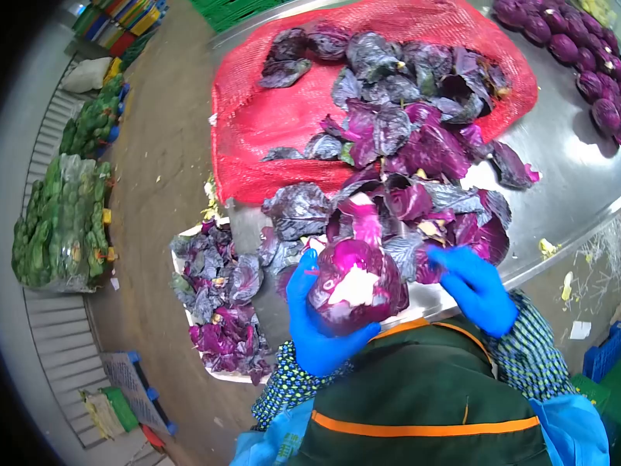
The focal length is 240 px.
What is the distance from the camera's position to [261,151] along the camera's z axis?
1.839ft

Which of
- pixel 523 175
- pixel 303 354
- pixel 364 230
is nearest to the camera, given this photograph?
pixel 303 354

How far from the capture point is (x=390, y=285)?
0.706 ft

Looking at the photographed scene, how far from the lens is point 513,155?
0.347 m

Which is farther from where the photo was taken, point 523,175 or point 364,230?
point 523,175

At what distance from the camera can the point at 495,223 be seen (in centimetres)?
36.0

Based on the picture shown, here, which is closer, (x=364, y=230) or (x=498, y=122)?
(x=364, y=230)

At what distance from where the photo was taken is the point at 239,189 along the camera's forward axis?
482mm

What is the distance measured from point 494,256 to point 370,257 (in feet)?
1.172

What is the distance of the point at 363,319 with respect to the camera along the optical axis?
21.6 cm

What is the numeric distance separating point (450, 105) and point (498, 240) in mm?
314

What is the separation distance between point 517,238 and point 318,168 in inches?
18.70

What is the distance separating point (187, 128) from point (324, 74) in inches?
66.72

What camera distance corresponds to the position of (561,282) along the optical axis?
88.3 cm

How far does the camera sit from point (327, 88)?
20.84 inches

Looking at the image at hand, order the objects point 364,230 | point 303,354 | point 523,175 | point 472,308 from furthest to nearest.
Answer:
point 523,175 → point 364,230 → point 303,354 → point 472,308

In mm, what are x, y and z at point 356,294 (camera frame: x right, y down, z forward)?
(40, 56, 207)

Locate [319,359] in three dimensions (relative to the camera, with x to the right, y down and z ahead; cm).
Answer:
(0.7, 14.2, 24.2)

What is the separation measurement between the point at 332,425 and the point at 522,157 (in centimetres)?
64.6

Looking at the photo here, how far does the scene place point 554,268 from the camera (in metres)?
0.875

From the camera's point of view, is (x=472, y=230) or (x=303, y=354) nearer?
(x=303, y=354)

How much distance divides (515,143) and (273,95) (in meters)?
0.643

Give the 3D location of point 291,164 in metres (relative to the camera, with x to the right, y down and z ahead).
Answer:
(-0.041, -0.137, 0.468)
